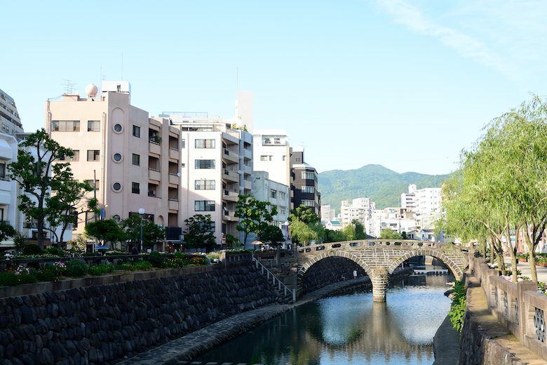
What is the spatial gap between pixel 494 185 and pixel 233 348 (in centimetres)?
1837

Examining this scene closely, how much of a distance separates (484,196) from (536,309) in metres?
11.0

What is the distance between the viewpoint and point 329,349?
33.2 m

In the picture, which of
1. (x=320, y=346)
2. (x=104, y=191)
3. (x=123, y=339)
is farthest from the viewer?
(x=104, y=191)

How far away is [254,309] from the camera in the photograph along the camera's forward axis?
146 feet

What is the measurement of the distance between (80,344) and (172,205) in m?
42.2

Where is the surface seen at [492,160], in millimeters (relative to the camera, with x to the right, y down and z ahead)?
(8455, -852, 20266)

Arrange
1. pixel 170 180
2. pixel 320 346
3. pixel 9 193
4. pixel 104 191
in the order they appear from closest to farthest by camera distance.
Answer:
pixel 320 346
pixel 9 193
pixel 104 191
pixel 170 180

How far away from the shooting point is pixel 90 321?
878 inches

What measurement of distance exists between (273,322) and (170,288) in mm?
12080

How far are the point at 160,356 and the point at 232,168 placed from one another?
5100 centimetres

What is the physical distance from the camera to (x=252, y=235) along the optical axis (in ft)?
250

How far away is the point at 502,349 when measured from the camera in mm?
10398

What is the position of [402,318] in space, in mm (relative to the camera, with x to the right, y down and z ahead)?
(10899, 11431, 44250)

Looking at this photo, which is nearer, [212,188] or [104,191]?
[104,191]

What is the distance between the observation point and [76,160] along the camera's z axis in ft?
174

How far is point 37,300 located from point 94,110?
37.4 m

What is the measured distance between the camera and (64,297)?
21156 millimetres

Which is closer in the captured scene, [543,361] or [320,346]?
[543,361]

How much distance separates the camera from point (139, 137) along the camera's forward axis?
55.8 m

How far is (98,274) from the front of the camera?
2534 centimetres

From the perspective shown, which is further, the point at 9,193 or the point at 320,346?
the point at 9,193

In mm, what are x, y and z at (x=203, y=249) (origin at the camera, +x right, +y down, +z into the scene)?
(-8302, 7968, 62500)
